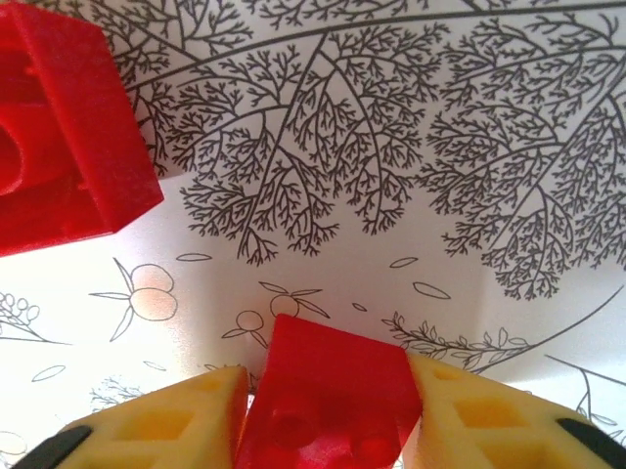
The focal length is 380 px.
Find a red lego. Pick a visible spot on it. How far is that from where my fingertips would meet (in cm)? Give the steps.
Where the fingertips would meet: pixel (320, 379), depth ≈ 9.3 cm
Red lego: pixel (333, 386), depth ≈ 7.5 cm
Forward = object depth - fingertip depth = 7.5 - 9.3 = -1.8 cm
Right of the fingertips ≈ 0.2 cm
Down from the fingertips ≈ -0.6 cm
Straight-line distance = √(forward² + right² + down²) = √((-1.8)² + 0.2² + (-0.6)²) = 1.9 cm
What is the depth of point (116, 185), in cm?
6.1
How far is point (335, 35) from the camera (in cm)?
6.8
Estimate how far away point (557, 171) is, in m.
0.075
